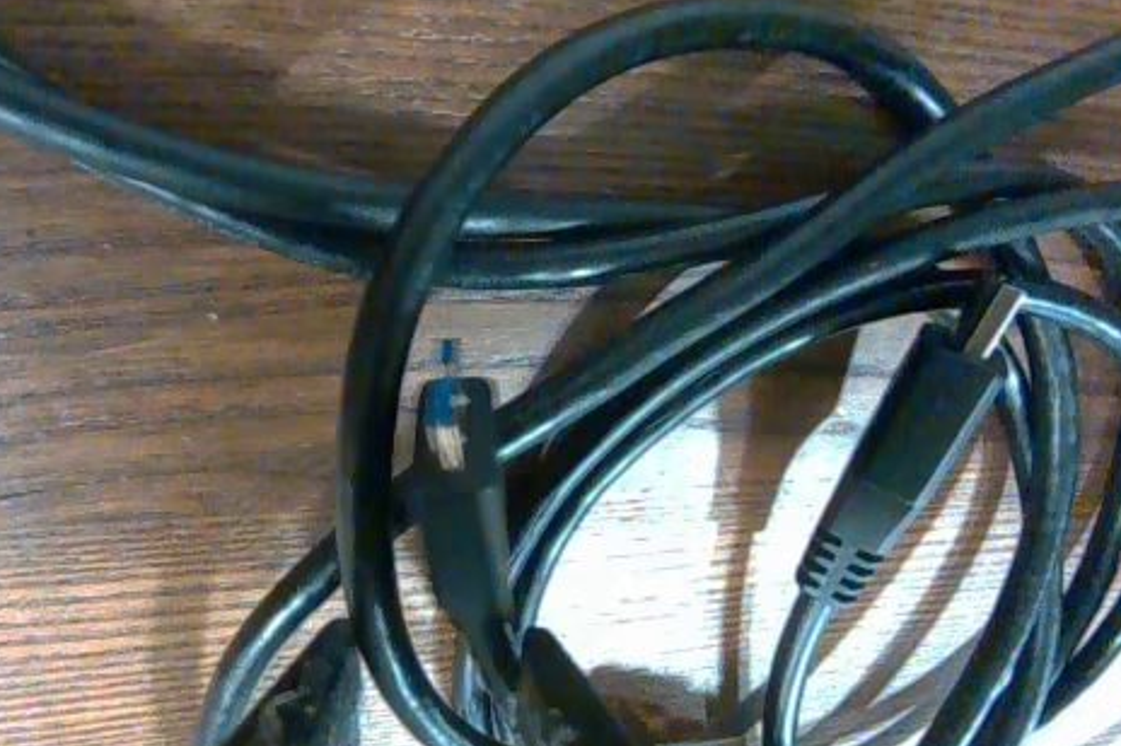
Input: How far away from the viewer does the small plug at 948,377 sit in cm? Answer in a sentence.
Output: I'd estimate 11.0 centimeters.
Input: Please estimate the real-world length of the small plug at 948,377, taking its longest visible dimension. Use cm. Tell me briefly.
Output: Best guess, 5.4 centimeters.
